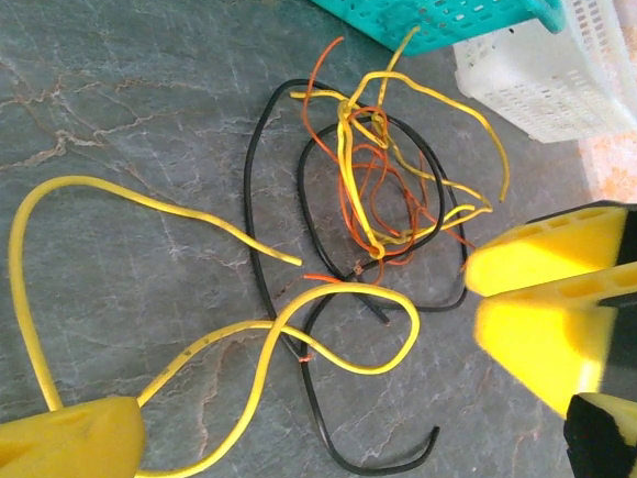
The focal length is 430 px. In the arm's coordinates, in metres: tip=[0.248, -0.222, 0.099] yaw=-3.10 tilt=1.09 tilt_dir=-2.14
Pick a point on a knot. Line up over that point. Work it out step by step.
Knot: at (348, 109)
Spot straight below the gripper: (170, 420)
Offset right in the picture ≈ 0.045 m
Offset up in the picture ≈ 0.133 m
Picture right, in the arm's axes = (cos(yaw), sin(yaw)) = (cos(-3.10), sin(-3.10)) = (-0.999, -0.042)
Picture up, in the arm's axes = (-sin(yaw), cos(yaw)) = (0.042, -0.999)
Move = offset right × picture right + offset up × picture up = 0.045 × (-0.999, -0.042) + 0.133 × (0.042, -0.999) = (-0.039, -0.135) m
Target = tip + move = (0.248, -0.222) + (-0.039, -0.135) = (0.209, -0.357) m
Length of the move = √((-0.039)² + (-0.135)²) = 0.141 m
Lined up before moving (within 0.02 m)? 0.141 ≥ 0.02, so no
